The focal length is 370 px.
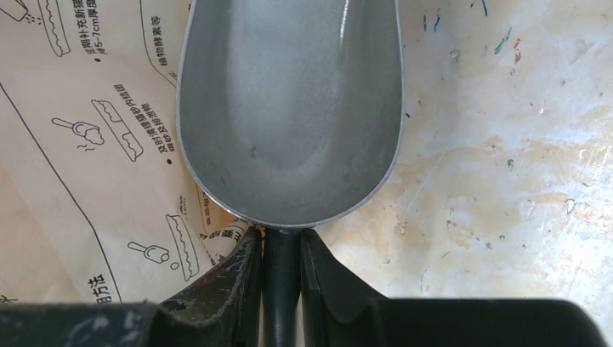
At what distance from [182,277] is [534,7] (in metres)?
0.18

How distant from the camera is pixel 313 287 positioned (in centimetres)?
8.6

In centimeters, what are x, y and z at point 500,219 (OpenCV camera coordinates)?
(9.4, 2.2, 18.0)

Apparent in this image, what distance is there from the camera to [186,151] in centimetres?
13.5

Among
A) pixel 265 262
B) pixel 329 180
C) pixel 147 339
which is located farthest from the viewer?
pixel 329 180

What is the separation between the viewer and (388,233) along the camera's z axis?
210mm

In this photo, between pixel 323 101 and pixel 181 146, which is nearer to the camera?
pixel 181 146

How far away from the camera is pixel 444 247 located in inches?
7.72

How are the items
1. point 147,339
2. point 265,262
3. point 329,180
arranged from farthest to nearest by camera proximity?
point 329,180
point 265,262
point 147,339

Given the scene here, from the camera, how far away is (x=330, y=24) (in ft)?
0.58

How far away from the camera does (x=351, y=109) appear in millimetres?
167

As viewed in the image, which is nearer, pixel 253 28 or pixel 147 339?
pixel 147 339

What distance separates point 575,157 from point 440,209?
62 mm

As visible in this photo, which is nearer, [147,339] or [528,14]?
[147,339]

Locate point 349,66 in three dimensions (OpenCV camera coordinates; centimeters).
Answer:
(2.0, -4.9, 17.2)

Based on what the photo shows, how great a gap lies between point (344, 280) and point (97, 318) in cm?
6.6

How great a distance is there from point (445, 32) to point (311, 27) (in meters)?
0.06

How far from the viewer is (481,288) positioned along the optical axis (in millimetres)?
191

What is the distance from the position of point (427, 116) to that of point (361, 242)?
8.3 cm

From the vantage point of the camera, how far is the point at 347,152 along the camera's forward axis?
0.16 metres

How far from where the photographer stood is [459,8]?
169mm

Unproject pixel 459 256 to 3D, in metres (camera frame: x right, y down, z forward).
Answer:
(0.080, 0.044, 0.193)

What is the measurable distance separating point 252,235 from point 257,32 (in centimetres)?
9.7
